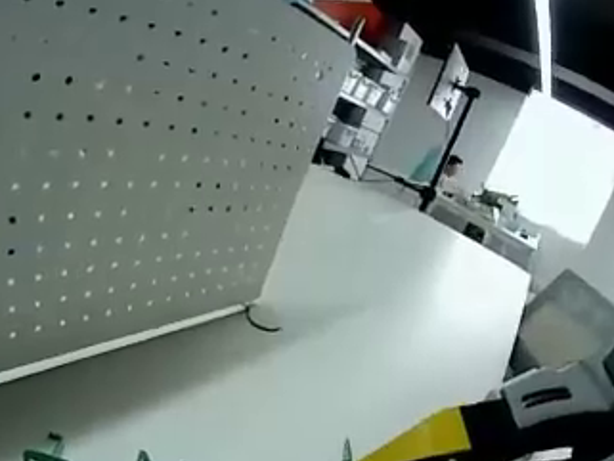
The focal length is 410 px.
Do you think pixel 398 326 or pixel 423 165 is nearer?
pixel 398 326

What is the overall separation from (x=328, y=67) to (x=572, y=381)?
0.40 m

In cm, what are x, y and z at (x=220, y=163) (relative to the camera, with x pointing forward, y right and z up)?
(39.4, -8.5, 6.7)

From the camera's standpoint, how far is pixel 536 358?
1.09 metres

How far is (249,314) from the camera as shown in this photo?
0.54 metres

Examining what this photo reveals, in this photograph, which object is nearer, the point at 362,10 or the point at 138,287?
the point at 138,287

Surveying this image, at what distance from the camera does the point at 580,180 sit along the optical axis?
454.2cm

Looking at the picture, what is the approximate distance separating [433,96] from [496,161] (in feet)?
12.17

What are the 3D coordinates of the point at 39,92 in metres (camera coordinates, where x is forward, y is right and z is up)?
(0.219, -0.181, 0.098)

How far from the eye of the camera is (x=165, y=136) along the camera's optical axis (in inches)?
12.83

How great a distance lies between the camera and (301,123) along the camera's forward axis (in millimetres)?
458

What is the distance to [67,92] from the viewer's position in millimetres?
236

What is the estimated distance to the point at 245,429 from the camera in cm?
34.8

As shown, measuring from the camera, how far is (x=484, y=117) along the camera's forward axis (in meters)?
5.09

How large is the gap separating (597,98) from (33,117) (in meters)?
5.66

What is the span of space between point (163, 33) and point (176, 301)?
28.3cm

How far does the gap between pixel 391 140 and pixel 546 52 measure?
8.645ft

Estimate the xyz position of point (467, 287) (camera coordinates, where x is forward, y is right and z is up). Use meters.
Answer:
(1.074, 0.452, -0.156)

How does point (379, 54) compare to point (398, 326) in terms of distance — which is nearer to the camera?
point (398, 326)

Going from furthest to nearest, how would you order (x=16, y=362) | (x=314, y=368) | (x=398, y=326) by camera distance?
(x=398, y=326), (x=314, y=368), (x=16, y=362)

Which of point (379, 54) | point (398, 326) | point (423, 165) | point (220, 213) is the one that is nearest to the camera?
point (220, 213)

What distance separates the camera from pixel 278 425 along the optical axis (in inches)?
14.49

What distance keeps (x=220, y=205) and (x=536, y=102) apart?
5741 millimetres
